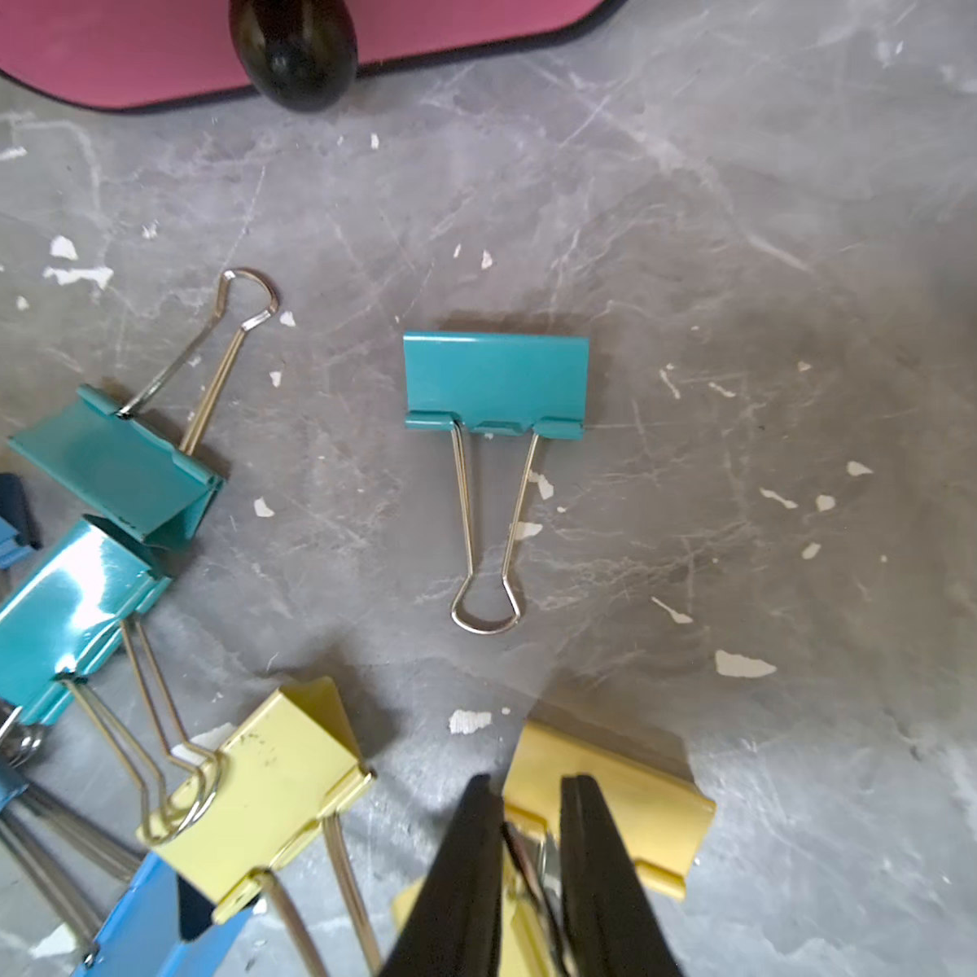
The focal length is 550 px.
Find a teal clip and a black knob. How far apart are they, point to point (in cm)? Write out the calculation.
Teal clip: pixel (485, 381), depth ≈ 15.2 cm
Black knob: pixel (295, 42), depth ≈ 13.6 cm
Offset across the image ≈ 8.9 cm
Depth offset = 15.2 - 13.6 = 1.6 cm
Straight-line distance = √(offset across the image² + depth offset²) = √(8.9² + 1.6²) = 9.0 cm
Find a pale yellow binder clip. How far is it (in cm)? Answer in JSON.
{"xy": [664, 812], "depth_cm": 13.9}
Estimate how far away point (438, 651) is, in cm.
16.2
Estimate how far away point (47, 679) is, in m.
0.154
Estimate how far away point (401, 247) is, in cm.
17.2
